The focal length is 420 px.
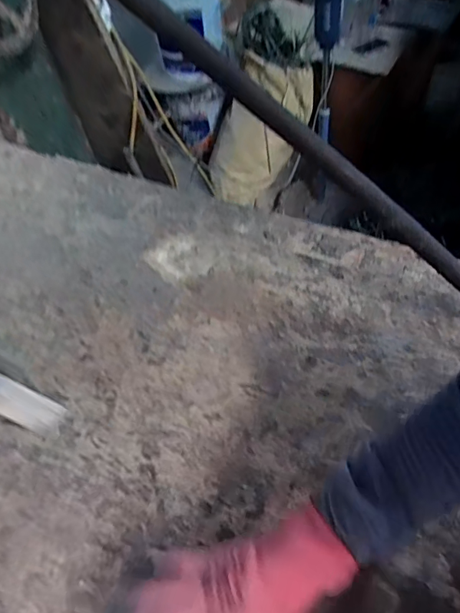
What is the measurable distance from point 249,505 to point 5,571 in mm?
232

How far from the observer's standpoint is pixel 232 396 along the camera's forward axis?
1.639ft

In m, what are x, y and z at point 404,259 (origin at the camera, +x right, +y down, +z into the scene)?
(0.267, -0.067, 0.620)

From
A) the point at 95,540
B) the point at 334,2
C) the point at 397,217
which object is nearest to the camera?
the point at 95,540

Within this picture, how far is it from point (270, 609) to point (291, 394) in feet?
0.792

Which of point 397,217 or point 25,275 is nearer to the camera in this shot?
point 397,217

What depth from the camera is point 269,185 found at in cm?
197.8

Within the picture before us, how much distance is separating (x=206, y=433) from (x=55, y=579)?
0.626 ft

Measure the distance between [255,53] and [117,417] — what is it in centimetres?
158.2

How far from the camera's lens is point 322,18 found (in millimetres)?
1249

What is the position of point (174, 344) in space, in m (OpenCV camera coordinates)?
(-0.065, 0.054, 0.558)

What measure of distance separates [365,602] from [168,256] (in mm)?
518

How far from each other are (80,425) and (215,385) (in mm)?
155

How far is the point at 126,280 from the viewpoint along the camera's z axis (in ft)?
2.114

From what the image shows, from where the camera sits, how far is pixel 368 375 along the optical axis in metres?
0.490

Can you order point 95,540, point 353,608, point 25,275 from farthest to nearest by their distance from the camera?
point 25,275 → point 95,540 → point 353,608

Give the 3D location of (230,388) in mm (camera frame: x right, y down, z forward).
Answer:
(3, 103, 505)

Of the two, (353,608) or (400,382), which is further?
(400,382)

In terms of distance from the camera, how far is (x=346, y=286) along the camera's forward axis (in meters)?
0.587

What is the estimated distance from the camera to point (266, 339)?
0.549 metres

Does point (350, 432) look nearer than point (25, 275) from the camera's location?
Yes

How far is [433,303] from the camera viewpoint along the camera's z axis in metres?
0.553

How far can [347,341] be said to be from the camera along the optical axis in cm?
52.6
